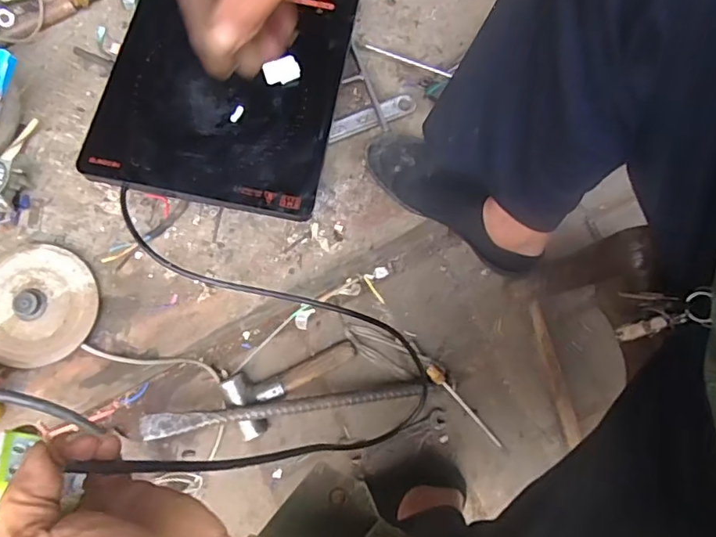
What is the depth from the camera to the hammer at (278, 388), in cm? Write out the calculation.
Opposite edges: (227, 407), (351, 343)
Actual size across the view ≈ 20.5 cm
Size in pixels = √((351 − 227)² + (407 − 343)²) = 140 px
Focal length ≈ 530 px
Depth = focal length × actual size ÷ size in pixels = 530 × 20.5 ÷ 140 = 77.6 cm
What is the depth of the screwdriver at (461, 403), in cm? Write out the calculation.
Opposite edges: (429, 363), (500, 450)
Actual size across the view ≈ 16.8 cm
Size in pixels = √((500 − 429)² + (450 − 363)²) = 112 px
Depth = focal length × actual size ÷ size in pixels = 530 × 16.8 ÷ 112 = 79.5 cm
